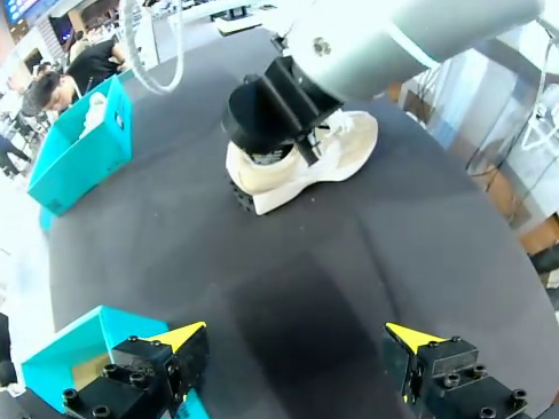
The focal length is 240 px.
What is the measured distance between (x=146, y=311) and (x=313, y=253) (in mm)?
290

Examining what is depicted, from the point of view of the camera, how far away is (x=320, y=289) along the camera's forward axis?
32.5 cm

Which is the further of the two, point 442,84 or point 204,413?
point 442,84

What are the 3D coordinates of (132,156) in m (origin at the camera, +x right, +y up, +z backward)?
(-0.375, 0.144, -0.527)

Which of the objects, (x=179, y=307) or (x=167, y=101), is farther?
(x=167, y=101)

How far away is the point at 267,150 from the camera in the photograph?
0.731 feet

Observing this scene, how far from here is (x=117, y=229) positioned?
0.420 m

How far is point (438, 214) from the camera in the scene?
0.362 meters

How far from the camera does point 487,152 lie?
0.618 m

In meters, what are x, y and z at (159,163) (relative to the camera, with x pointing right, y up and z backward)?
(-0.270, 0.110, -0.496)

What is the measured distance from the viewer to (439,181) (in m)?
0.397

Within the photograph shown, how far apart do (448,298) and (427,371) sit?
323 mm

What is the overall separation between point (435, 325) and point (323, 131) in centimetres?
33.6

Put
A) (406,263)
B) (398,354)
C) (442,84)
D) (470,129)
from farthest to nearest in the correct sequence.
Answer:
(442,84) > (470,129) > (406,263) > (398,354)

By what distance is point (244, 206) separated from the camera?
406mm

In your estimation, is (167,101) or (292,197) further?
(167,101)

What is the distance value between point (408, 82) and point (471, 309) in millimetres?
1333

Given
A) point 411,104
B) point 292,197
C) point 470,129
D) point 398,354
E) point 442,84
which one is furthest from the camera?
point 411,104

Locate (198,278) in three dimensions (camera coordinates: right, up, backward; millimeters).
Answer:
(-127, -105, -351)

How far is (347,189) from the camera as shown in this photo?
0.405 meters

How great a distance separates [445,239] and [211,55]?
38.36 inches

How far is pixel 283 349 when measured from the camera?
0.286 metres

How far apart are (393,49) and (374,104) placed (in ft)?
1.564
